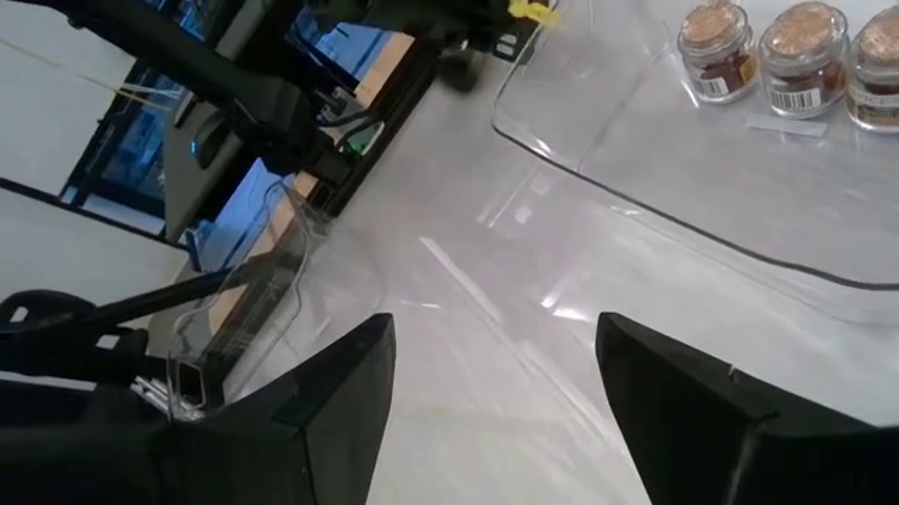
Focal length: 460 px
Query: Please give the horizontal and the vertical move that line up the jaws with the spice jar near (717, 30).
[A] 146 mm to the left, 88 mm up [B] 146 mm to the right, 88 mm down [C] 146 mm to the right, 88 mm up [D] 146 mm to the left, 88 mm down
Result: C
